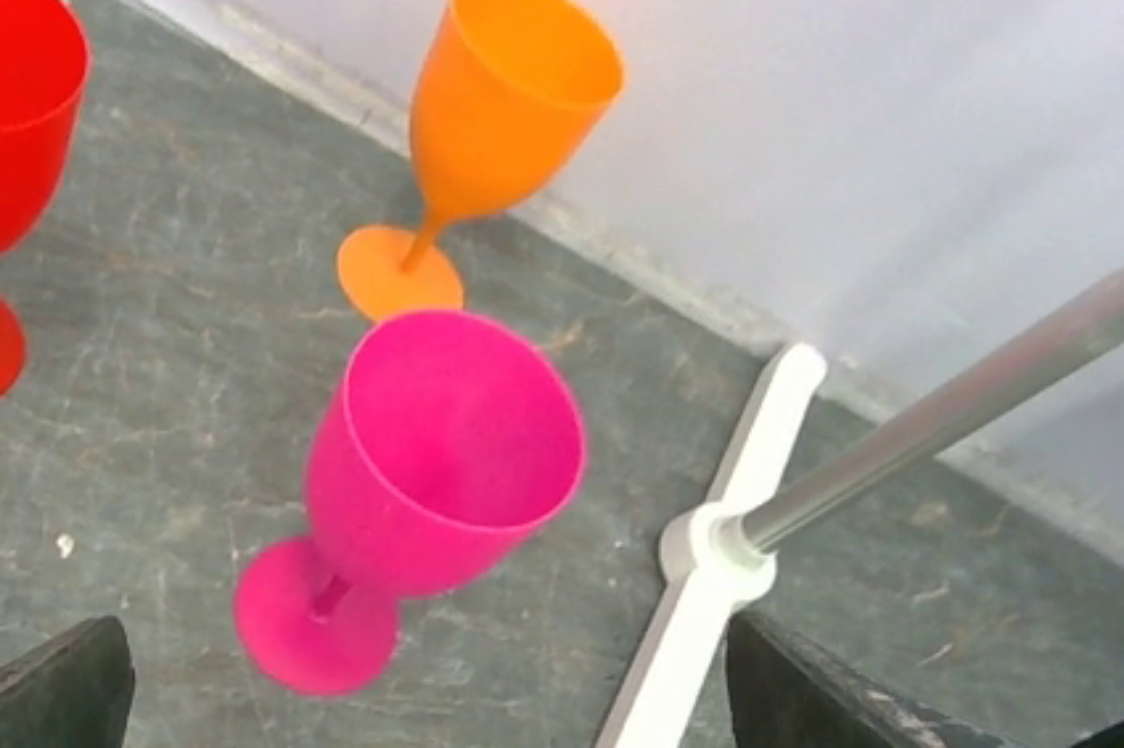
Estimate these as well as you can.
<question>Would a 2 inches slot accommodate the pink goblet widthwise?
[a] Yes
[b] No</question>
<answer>b</answer>
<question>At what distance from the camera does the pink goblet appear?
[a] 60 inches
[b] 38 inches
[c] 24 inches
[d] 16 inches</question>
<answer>d</answer>
